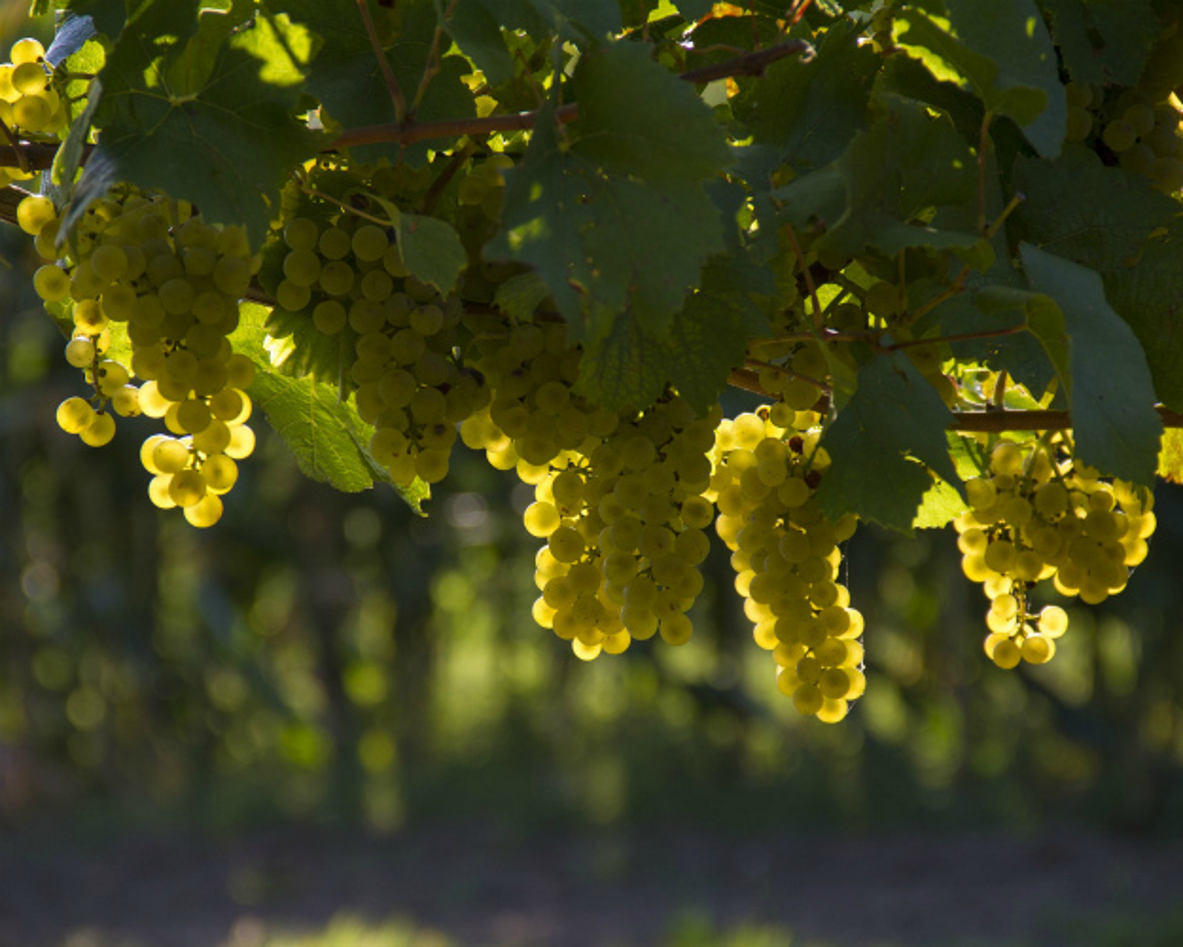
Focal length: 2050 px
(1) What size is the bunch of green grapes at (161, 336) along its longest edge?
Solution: 147 mm.
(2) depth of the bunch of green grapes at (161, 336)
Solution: 880 mm.
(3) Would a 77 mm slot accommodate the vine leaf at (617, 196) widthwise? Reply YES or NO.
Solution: NO.
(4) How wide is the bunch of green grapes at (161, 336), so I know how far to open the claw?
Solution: 76 mm.
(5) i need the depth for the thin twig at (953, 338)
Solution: 877 mm.
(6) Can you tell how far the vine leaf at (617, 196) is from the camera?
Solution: 833 mm.
